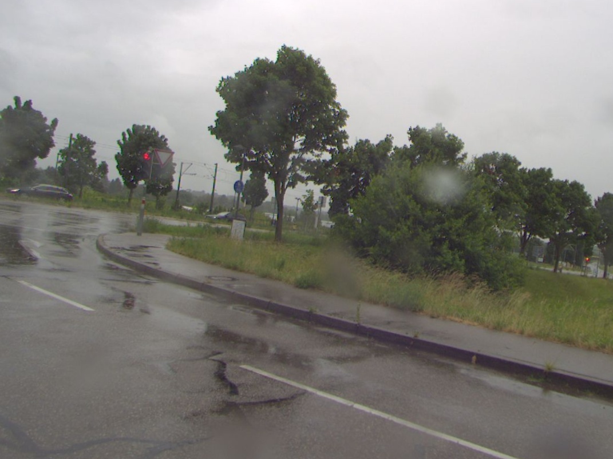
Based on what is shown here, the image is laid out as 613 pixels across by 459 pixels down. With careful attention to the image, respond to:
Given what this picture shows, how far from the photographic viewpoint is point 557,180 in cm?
5933

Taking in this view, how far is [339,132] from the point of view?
27852 millimetres

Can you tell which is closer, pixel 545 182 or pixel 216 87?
pixel 216 87

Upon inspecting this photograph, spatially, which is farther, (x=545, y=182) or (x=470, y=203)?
(x=545, y=182)

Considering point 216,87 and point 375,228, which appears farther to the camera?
point 216,87

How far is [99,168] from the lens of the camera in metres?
77.3

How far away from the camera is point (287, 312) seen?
32.6 feet

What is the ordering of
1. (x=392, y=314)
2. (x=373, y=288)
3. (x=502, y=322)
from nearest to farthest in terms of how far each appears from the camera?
1. (x=502, y=322)
2. (x=392, y=314)
3. (x=373, y=288)

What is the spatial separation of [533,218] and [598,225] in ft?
86.6

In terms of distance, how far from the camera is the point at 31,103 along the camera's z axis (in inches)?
2311

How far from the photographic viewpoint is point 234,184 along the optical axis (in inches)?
1068

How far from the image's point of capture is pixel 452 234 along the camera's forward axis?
22.5 m

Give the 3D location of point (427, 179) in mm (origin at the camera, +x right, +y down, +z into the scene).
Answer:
(5290, -2080, 24122)

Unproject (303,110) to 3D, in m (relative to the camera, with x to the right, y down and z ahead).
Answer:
(-0.11, -5.75, 28.58)

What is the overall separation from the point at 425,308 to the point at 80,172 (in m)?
71.1

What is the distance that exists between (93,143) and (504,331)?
72.6 m

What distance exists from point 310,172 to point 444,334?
22.9 meters

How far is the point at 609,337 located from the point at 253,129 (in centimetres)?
2014

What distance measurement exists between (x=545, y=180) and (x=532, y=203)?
2.89 meters

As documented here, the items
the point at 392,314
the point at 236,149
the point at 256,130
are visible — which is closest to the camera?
the point at 392,314

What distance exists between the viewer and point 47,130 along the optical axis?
193 ft

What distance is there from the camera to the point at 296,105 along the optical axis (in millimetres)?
27405

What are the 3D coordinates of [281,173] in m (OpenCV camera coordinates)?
(-1.29, -2.95, 31.50)
